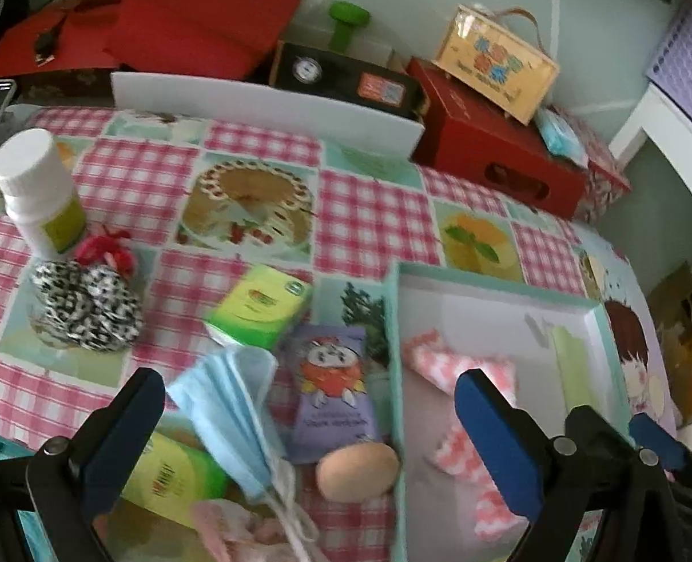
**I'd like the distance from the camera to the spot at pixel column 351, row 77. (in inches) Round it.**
Estimated at 14 in.

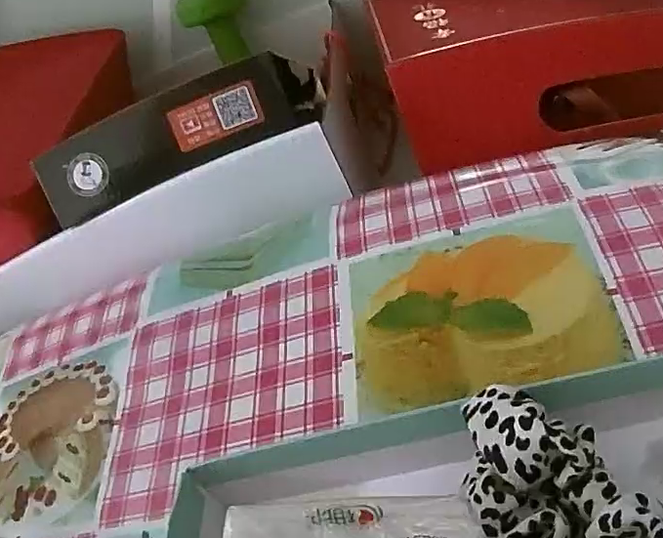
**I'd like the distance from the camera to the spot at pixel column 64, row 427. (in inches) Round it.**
Estimated at 12 in.

